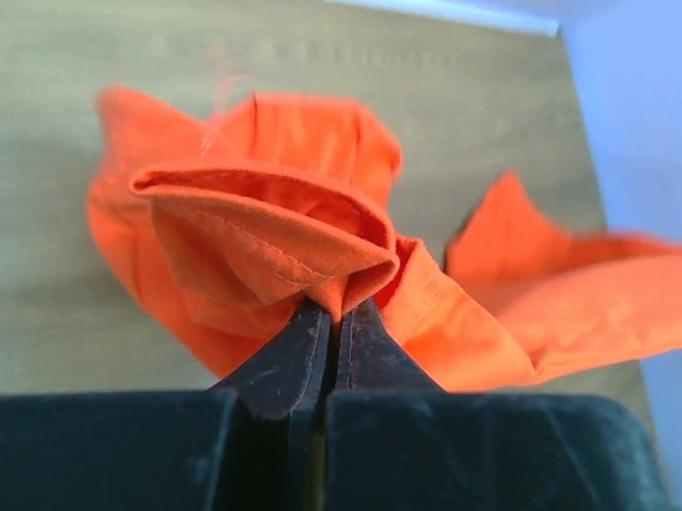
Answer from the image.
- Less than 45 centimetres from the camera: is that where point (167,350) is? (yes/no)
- yes
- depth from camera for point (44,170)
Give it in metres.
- about 0.325 metres
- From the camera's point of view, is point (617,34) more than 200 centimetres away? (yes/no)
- no
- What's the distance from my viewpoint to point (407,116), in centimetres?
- about 50.7 centimetres
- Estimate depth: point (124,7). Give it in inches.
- about 14.3 inches
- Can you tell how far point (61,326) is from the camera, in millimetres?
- about 320 millimetres
